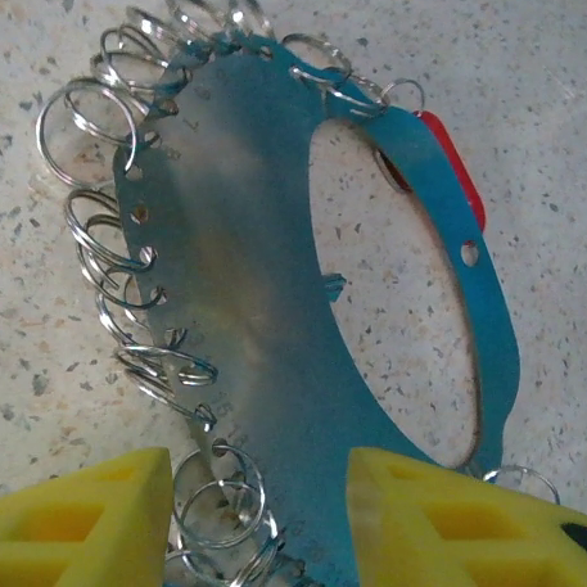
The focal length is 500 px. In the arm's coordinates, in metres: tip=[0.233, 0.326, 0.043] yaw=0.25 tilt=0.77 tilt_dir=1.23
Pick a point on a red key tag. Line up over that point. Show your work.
Red key tag: at (466, 180)
Spot straight below the gripper: (199, 448)
Gap right in the image ~ 0.099 m
Gap up in the image ~ 0.083 m
Image right, in the arm's axes = (cos(yaw), sin(yaw)) = (cos(0.25), sin(0.25)) = (0.969, 0.247)
Image up, in the arm's axes = (-sin(yaw), cos(yaw)) = (-0.247, 0.969)
Move = gap right * image right + gap up * image up = 0.099 * (0.969, 0.247) + 0.083 * (-0.247, 0.969) = (0.075, 0.105) m
New position = tip + move = (0.233, 0.326) + (0.075, 0.105) = (0.308, 0.431) m
Distance to move = sqrt(0.075**2 + 0.105**2) = 0.129 m
Lined up before moving (within 0.02 m)? 0.129 >= 0.02, so no
